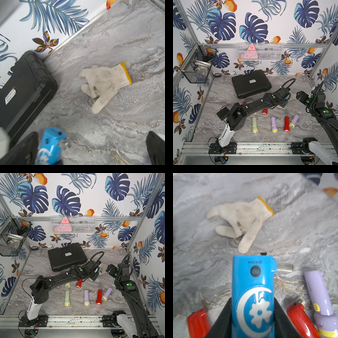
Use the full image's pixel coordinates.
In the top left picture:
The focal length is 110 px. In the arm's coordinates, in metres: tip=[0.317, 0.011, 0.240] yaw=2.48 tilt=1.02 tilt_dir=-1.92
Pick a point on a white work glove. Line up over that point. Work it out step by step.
White work glove: pixel (103, 83)
Spot straight below the gripper: (135, 138)
Offset right in the image ≈ -0.069 m
Offset up in the image ≈ 0.145 m
Image right, in the arm's axes = (cos(yaw), sin(yaw)) = (cos(2.48), sin(2.48)) = (-0.789, 0.614)
Image up, in the arm's axes = (-sin(yaw), cos(yaw)) = (-0.614, -0.789)
Move = offset right * image right + offset up * image up = -0.069 * (-0.789, 0.614) + 0.145 * (-0.614, -0.789) = (-0.035, -0.157) m
Target = tip + move = (0.317, 0.011) + (-0.035, -0.157) = (0.282, -0.146) m
Length of the move = sqrt((-0.035)^2 + (-0.157)^2) = 0.161 m
Lined up before the move (within 0.02 m)? 0.161 >= 0.02, so no
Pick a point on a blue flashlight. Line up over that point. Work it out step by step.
Blue flashlight: pixel (49, 148)
Spot straight below the gripper: (135, 138)
Offset right in the image ≈ -0.116 m
Offset up in the image ≈ -0.015 m
Image right, in the arm's axes = (cos(yaw), sin(yaw)) = (cos(2.48), sin(2.48)) = (-0.789, 0.614)
Image up, in the arm's axes = (-sin(yaw), cos(yaw)) = (-0.614, -0.789)
Move = offset right * image right + offset up * image up = -0.116 * (-0.789, 0.614) + (-0.015) * (-0.614, -0.789) = (0.101, -0.059) m
Target = tip + move = (0.317, 0.011) + (0.101, -0.059) = (0.418, -0.048) m
Length of the move = sqrt(0.101^2 + (-0.059)^2) = 0.117 m
Lined up before the move (within 0.02 m)? 0.117 >= 0.02, so no
